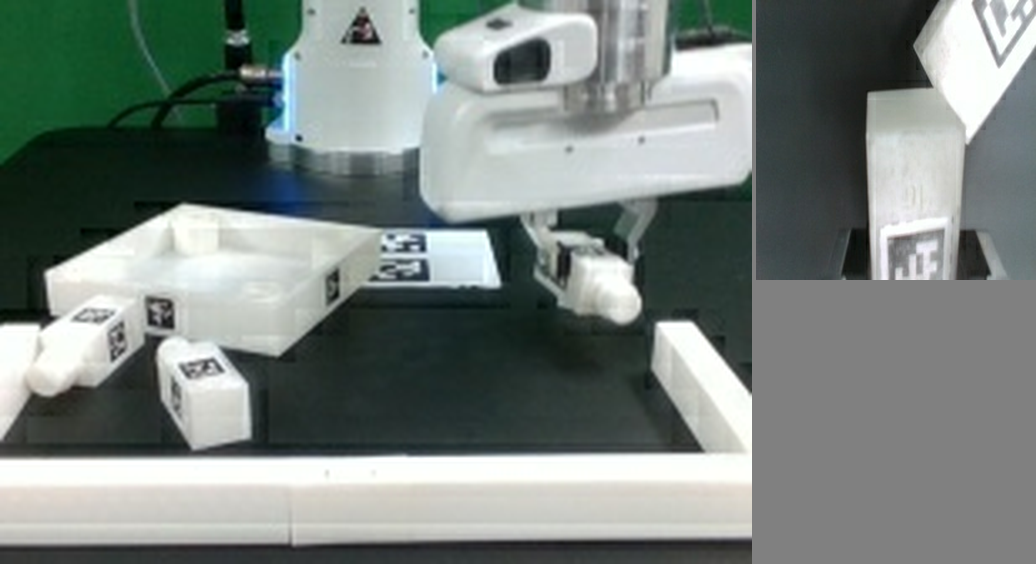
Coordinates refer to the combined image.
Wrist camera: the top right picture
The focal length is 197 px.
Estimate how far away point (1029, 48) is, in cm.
8.3
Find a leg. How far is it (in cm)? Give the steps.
Location: (916, 175)
Opposite edges: (867, 183), (961, 183)
Size in the image = 961 - 867 = 94 px
True size ≈ 3.2 cm
Depth = focal length · true size / size in the image = 197 · 3.2 / 94 = 6.7 cm
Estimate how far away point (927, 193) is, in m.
0.068
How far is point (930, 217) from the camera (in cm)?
7.0
